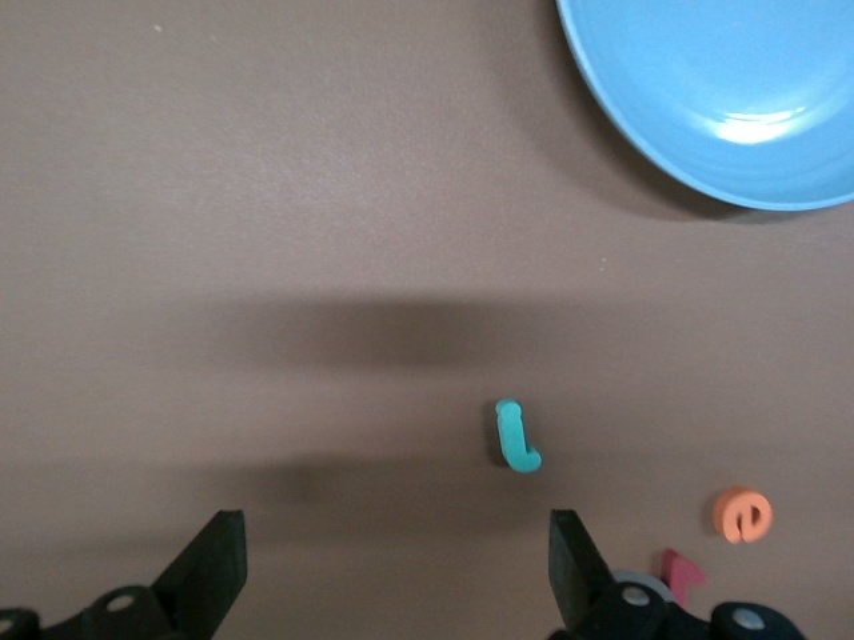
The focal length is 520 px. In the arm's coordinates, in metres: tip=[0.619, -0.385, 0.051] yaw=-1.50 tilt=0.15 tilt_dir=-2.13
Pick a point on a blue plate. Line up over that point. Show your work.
Blue plate: pixel (706, 94)
Where the gripper would land: (389, 444)
Offset right in the picture ≈ 0.139 m
Offset up in the picture ≈ 0.145 m
Picture right, in the arm's axes = (cos(yaw), sin(yaw)) = (cos(-1.50), sin(-1.50)) = (0.071, -0.997)
Picture up, in the arm's axes = (-sin(yaw), cos(yaw)) = (0.997, 0.071)
Move = offset right × picture right + offset up × picture up = 0.139 × (0.071, -0.997) + 0.145 × (0.997, 0.071) = (0.154, -0.128) m
New position = tip + move = (0.619, -0.385) + (0.154, -0.128) = (0.773, -0.513) m
Length of the move = √(0.154² + (-0.128)²) = 0.200 m
Lined up to begin with (within 0.02 m)? 0.200 ≥ 0.02, so no
